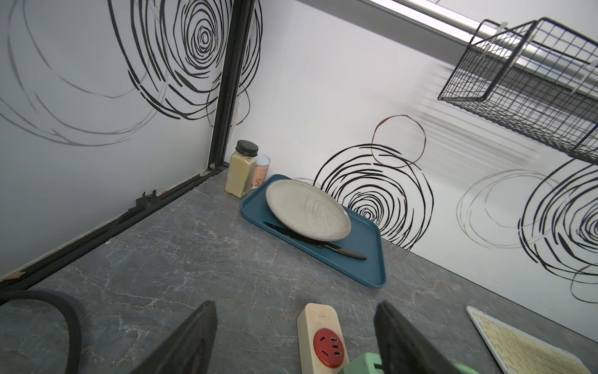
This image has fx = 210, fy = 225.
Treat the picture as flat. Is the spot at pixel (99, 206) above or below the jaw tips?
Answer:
above
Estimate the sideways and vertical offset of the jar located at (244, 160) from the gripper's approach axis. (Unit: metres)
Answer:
left: 0.102 metres and down: 0.047 metres
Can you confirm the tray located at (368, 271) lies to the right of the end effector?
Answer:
yes
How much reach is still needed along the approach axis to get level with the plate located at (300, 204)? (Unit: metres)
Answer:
around 0.357 metres
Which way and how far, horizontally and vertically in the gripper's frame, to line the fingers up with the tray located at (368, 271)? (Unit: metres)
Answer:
right: 0.137 metres and down: 0.225 metres
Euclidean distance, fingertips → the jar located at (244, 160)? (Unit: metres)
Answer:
around 0.339 metres
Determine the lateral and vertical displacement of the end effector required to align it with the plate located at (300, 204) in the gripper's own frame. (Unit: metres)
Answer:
right: 0.007 metres and down: 0.161 metres
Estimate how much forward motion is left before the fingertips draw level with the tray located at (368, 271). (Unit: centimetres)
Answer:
around 22.8 centimetres
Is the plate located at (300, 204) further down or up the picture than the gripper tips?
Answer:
up
